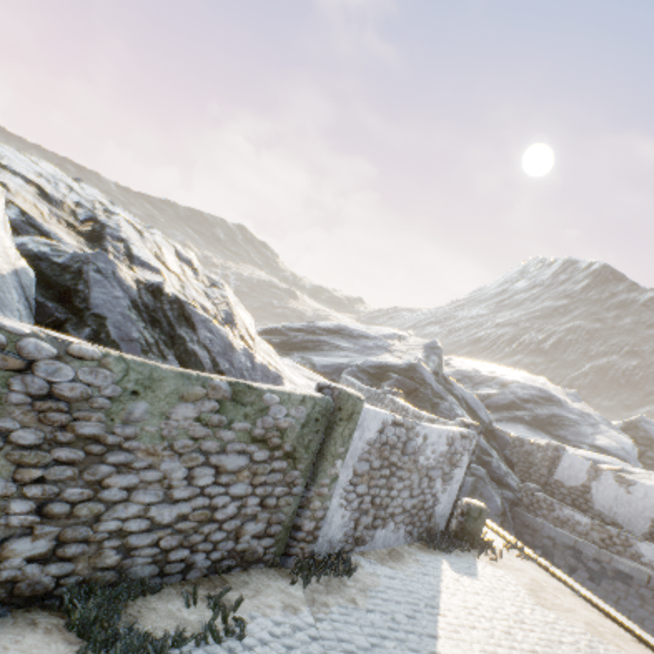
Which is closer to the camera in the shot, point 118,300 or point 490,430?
point 118,300

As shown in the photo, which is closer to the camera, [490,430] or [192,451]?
[192,451]

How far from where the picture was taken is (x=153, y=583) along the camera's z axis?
6910mm

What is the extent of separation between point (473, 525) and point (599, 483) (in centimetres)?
1044

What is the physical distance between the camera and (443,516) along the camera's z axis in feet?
43.2

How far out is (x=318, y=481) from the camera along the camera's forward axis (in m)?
8.80

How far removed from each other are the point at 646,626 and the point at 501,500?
6949 millimetres

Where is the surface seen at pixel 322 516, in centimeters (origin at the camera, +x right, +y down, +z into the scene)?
(-7, 341, 907)

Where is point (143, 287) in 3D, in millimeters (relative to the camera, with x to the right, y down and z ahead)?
(-3261, -605, 10204)

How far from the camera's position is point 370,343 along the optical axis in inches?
1232

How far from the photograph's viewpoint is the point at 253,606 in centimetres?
711

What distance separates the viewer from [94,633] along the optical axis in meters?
5.38

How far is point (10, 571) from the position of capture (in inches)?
219

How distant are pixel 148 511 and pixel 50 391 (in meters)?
2.05

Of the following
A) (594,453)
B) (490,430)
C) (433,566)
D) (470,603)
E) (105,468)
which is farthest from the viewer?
(594,453)

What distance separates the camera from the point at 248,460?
7.75m

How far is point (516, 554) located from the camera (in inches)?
546

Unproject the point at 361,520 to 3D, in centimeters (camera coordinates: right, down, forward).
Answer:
(73, 397, 1031)

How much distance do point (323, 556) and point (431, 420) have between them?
22.5ft

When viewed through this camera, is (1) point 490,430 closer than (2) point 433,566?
No

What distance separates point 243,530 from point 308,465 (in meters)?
1.49

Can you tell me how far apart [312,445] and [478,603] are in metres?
4.84

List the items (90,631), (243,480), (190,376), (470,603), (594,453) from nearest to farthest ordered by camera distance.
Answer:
(90,631) < (190,376) < (243,480) < (470,603) < (594,453)
